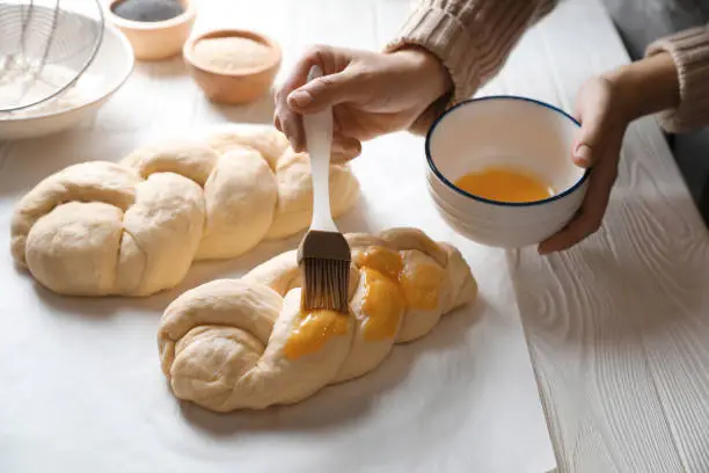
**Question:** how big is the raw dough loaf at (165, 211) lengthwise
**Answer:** Around 245 millimeters.

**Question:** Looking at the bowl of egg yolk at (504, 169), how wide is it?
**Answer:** Around 124 millimeters.

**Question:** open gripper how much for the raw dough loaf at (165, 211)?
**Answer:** Around 95 millimeters.

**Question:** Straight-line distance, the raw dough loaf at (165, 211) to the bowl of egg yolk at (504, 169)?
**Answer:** Around 255 millimeters.

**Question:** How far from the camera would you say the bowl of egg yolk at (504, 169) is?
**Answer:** Around 872 millimeters.

